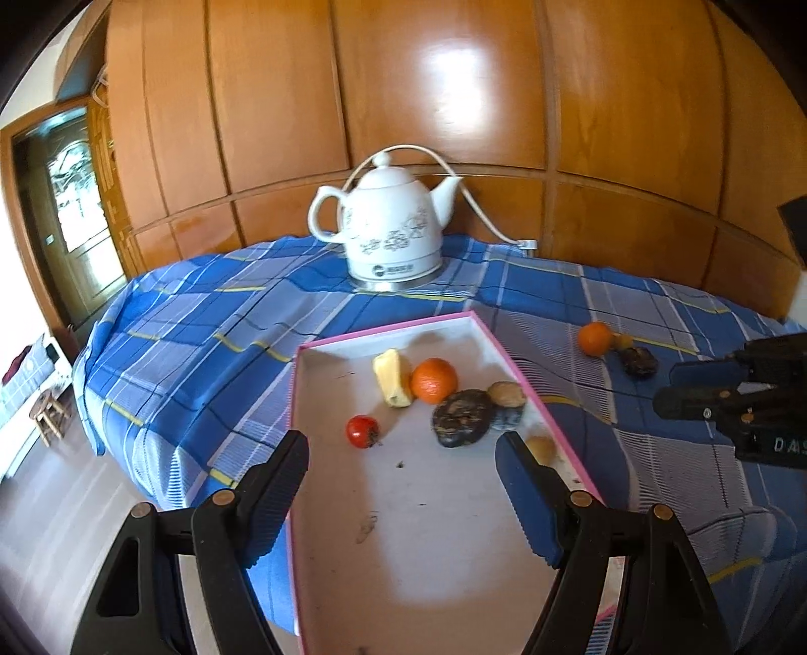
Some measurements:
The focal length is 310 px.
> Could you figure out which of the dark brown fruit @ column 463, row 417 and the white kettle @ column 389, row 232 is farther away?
The white kettle
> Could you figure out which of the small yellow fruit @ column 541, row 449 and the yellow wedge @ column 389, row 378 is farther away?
The yellow wedge
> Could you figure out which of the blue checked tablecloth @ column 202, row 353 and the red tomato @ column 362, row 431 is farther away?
The blue checked tablecloth
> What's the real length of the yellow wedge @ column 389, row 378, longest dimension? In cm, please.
5.1 cm
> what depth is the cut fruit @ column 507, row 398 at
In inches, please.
9.0 in
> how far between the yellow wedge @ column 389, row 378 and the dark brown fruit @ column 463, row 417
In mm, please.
72 mm
